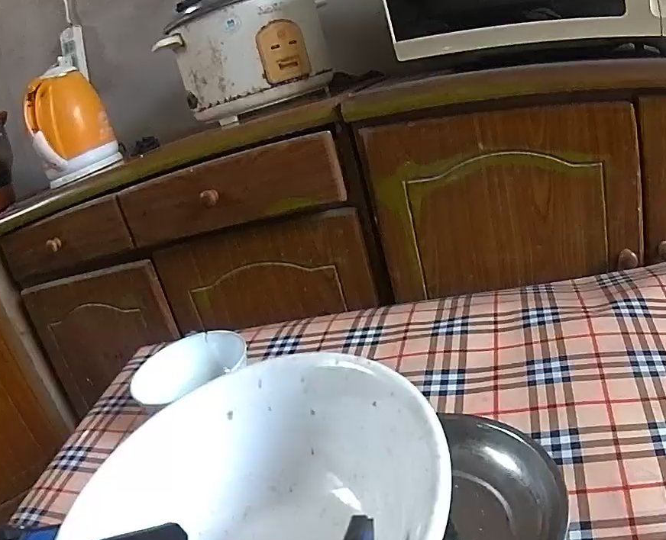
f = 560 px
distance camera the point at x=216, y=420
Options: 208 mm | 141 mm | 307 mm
208 mm

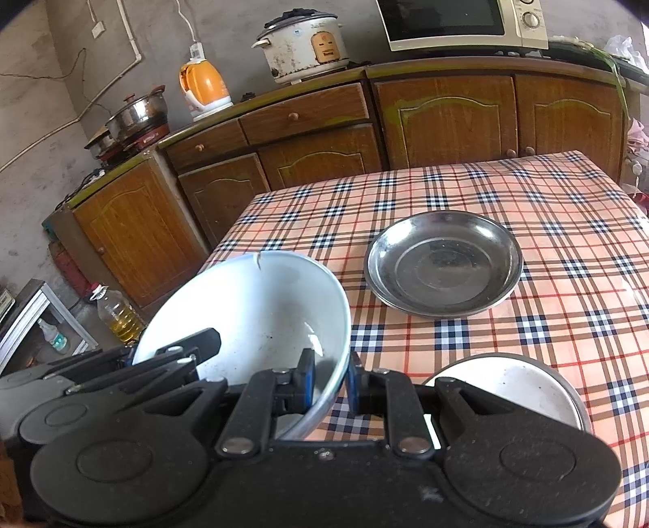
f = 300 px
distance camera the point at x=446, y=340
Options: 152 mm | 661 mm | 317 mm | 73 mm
317 mm

